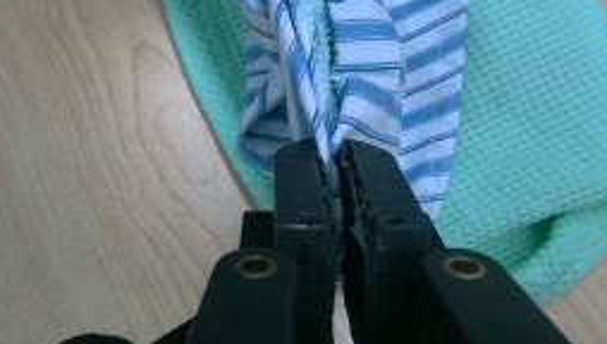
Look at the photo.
The distance from the camera to point x=94, y=213 comes out to 13.4 cm.
Relative to the camera, point x=125, y=240 sits at a depth of 13.4 cm.
Measured from the camera, point x=369, y=10 is 9.9 cm away.
Point x=438, y=39 has a depth from the camera of 14.4 cm.
In camera coordinates, point x=13, y=311 has a depth of 12.6 cm.
The distance of point x=13, y=311 from point x=94, y=213 is about 3.0 cm.
